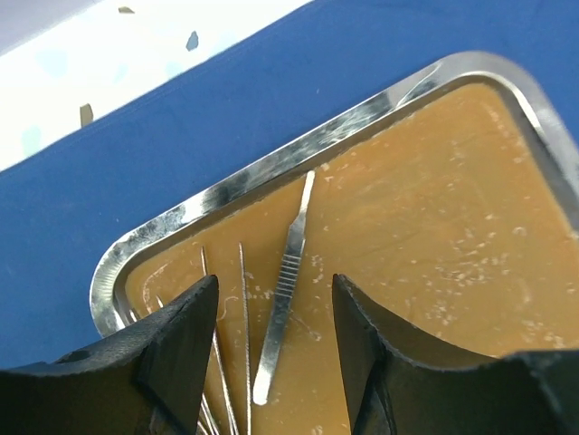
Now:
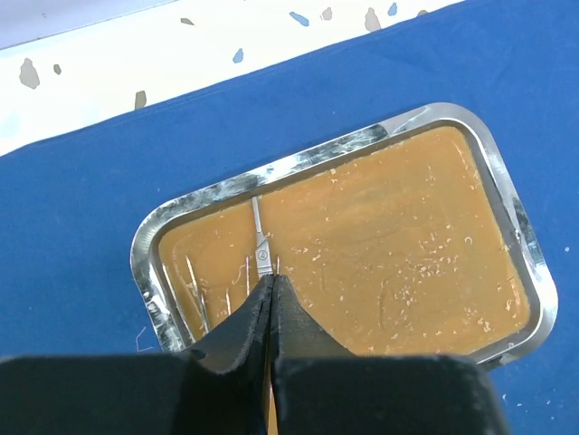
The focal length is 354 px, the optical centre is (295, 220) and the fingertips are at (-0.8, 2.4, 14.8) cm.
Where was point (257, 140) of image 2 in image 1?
[225, 142]
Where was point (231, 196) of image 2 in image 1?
[199, 217]
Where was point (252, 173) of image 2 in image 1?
[222, 185]
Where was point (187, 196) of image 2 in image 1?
[147, 225]
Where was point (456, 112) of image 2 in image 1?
[482, 63]
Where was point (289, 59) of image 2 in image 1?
[254, 34]
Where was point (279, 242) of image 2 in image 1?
[269, 266]
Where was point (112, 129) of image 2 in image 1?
[56, 156]
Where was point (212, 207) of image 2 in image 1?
[179, 234]
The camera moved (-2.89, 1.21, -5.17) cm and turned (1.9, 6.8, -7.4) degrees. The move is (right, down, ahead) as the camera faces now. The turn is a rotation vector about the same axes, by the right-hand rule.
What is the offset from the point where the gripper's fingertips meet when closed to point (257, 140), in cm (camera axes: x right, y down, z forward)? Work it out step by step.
Match in image 1: (225, 142)
Lens distortion: small
Corrected for the turn = (225, 142) rotated by (-1.9, -6.8, 7.4) degrees = (191, 141)
Disparity in x = 191 - 257 = -66 px
Pixels from centre = 191 - 295 = -104 px
Depth = (focal length × move right - pixels from centre × move ahead) / disparity = (354 × (-2.89) - (-104) × (-5.17)) / (-66) = (-1023.06 - 537.68) / (-66) = -1560.74 / (-66) = 23.6 cm
Right of the camera = (x - centre x) × depth / focal length = (257 - 295) × 23.6 / 354 = -2.5 cm
Down from the camera = (y - centre y) × depth / focal length = (140 - 220) × 23.6 / 354 = -5.3 cm
From the fingertips = (right, down, depth) - fingertips = (-2.5, -5.3, 23.6) - (-0.8, 2.4, 14.8) = (-1.7, -7.7, 8.8) cm
Between the fingers? no
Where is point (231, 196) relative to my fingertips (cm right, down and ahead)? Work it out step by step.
Match in image 1: (199, 217)
Lens distortion: small
Corrected for the turn = (199, 217) rotated by (-1.9, -6.8, 7.4) degrees = (153, 213)
Disparity in x = 153 - 231 = -78 px
Pixels from centre = 153 - 295 = -142 px
Depth = (focal length × move right - pixels from centre × move ahead) / disparity = (354 × (-2.89) - (-142) × (-5.17)) / (-78) = (-1023.06 - 734.14) / (-78) = -1757.2 / (-78) = 22.5 cm
Right of the camera = (x - centre x) × depth / focal length = (231 - 295) × 22.5 / 354 = -4.1 cm
Down from the camera = (y - centre y) × depth / focal length = (196 - 220) × 22.5 / 354 = -1.5 cm
From the fingertips = (right, down, depth) - fingertips = (-4.1, -1.5, 22.5) - (-0.8, 2.4, 14.8) = (-3.3, -3.9, 7.7) cm
Between the fingers? no
